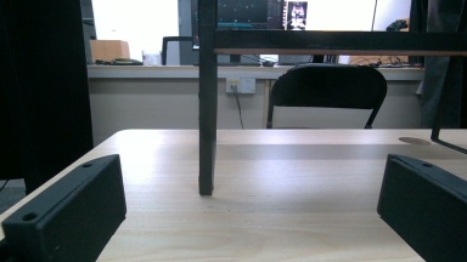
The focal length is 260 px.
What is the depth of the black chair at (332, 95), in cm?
95.7
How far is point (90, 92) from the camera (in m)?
1.496
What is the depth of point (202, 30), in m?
0.241
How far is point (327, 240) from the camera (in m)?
0.212
